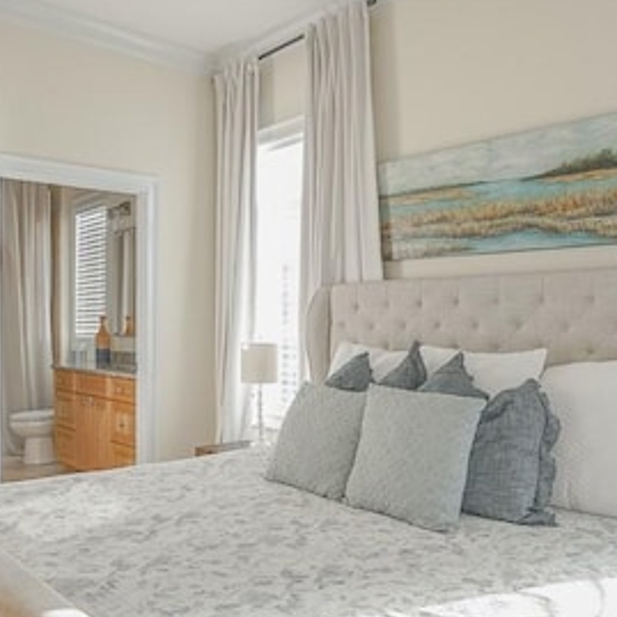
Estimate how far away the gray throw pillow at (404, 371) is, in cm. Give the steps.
Endpoints: (418, 342), (379, 384)
Actual span ≈ 21.7 cm
Apparent span = sqrt((418 - 379)^2 + (384 - 342)^2) = 57 px
Focal length ≈ 700 px
Depth = focal length * actual span / apparent span = 700 * 21.7 / 57 = 266.5 cm
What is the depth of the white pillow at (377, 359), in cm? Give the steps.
Endpoints: (331, 355), (402, 361)
Actual span ≈ 29.8 cm
Apparent span = sqrt((402 - 331)^2 + (361 - 355)^2) = 71 px
Depth = focal length * actual span / apparent span = 700 * 29.8 / 71 = 293.8 cm
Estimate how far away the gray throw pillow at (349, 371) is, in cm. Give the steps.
Endpoints: (325, 379), (374, 379)
Actual span ≈ 19.3 cm
Apparent span = 374 - 325 = 49 px
Depth = focal length * actual span / apparent span = 700 * 19.3 / 49 = 275.7 cm
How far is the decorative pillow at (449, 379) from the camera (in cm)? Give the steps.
Endpoints: (418, 387), (487, 396)
Actual span ≈ 24.1 cm
Apparent span = sqrt((487 - 418)^2 + (396 - 387)^2) = 70 px
Depth = focal length * actual span / apparent span = 700 * 24.1 / 70 = 241.0 cm
